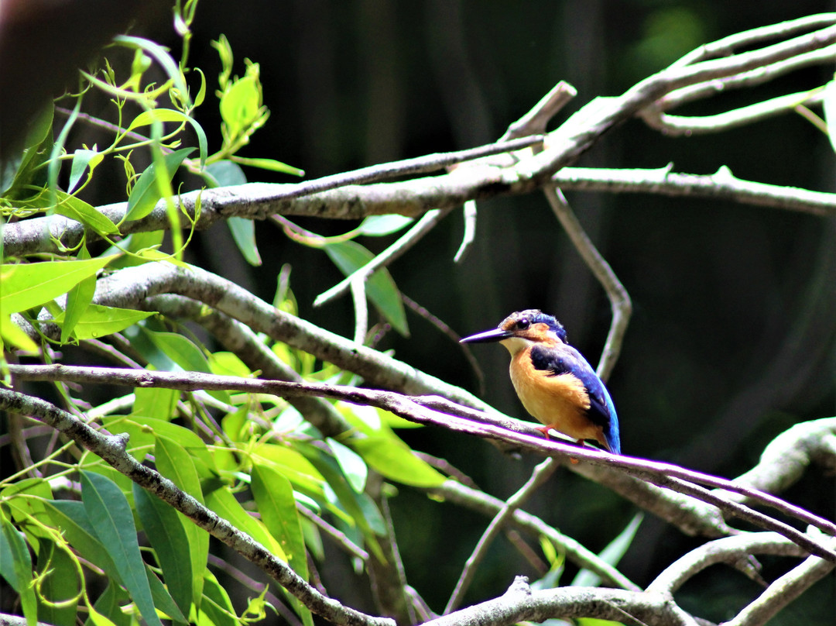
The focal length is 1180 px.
Prompt: Find the distance between the spot at pixel (361,423) and the camera.
A. 0.714 m
B. 1.548 m
C. 7.268 m
D. 3.354 m
Response: A. 0.714 m

Prompt: Going by depth from the camera, is the bird at (555,379) the nearer one relative to the thin twig at (409,166)?
A. No
B. Yes
Response: A. No

Prompt: The curved branch at (600,275) — depth?
A. 3.507 m
B. 0.738 m
C. 1.609 m
Response: B. 0.738 m

Prompt: Which lies at a shorter distance from the camera: the spot at pixel (456,188) or the green leaf at (190,486)?
A. the spot at pixel (456,188)
B. the green leaf at (190,486)
Response: B. the green leaf at (190,486)

Prompt: How far does the camera sit from the spot at pixel (596,426)?
A. 0.659 m
B. 0.941 m
Response: A. 0.659 m

Prompt: depth from camera for the spot at pixel (32,500)
A. 0.513 m
B. 0.206 m
C. 0.325 m
D. 0.810 m
Response: A. 0.513 m

Prompt: Next, the distance between the bird at (555,379) and the thin twig at (409,166).
A. 0.161 m
B. 0.110 m
C. 0.075 m
Response: A. 0.161 m

